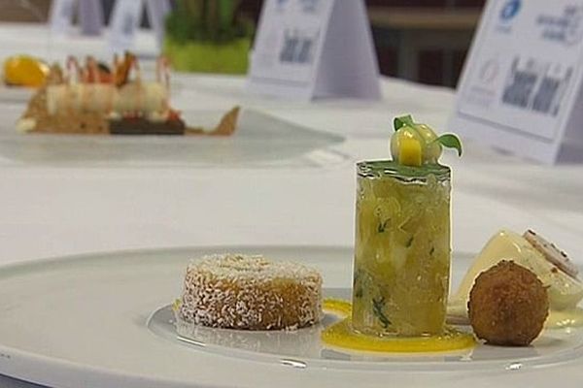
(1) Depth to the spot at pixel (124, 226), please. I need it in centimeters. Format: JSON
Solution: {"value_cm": 120.0}
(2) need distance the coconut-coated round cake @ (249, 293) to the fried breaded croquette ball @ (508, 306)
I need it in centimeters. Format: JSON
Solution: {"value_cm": 10.9}
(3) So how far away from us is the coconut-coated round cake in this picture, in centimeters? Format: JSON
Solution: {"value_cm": 86.9}
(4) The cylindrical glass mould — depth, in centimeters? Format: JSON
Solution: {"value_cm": 86.1}
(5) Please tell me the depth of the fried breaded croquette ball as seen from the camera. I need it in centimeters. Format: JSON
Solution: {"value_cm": 84.5}
